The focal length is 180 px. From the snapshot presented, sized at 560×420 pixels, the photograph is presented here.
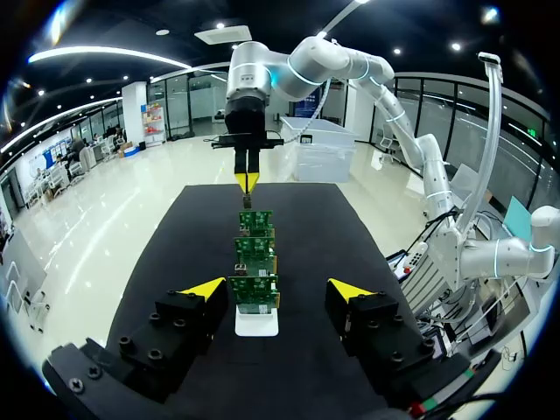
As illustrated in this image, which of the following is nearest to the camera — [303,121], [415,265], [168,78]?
[415,265]

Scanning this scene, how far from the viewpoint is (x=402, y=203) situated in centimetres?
233.9

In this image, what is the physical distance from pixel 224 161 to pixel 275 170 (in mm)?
1061

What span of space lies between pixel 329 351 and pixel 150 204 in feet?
8.500

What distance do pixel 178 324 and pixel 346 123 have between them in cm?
612.1

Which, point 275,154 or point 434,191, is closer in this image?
point 434,191

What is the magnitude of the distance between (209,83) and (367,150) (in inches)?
202.20

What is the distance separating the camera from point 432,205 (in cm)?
55.7

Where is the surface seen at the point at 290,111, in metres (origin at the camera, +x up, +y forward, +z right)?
(2.839, 4.602, 0.257)

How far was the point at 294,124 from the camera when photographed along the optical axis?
261.9 centimetres

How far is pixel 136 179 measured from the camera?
2.667 meters

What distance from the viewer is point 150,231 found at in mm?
1617

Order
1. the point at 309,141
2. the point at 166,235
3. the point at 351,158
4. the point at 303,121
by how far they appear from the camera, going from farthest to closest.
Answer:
the point at 303,121, the point at 351,158, the point at 309,141, the point at 166,235

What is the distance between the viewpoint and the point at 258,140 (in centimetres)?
31.8

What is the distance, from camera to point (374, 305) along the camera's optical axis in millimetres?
66

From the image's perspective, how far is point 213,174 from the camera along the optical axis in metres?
2.761

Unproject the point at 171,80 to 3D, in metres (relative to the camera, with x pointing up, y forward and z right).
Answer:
(4.144, 3.881, -3.442)

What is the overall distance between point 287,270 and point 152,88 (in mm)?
6803

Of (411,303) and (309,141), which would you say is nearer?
(411,303)

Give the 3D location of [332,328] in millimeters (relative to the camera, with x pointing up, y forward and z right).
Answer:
(-225, 298, 99)

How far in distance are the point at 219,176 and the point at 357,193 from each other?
208.3 centimetres

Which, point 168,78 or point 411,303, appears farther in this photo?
point 168,78

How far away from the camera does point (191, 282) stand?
1.210 feet
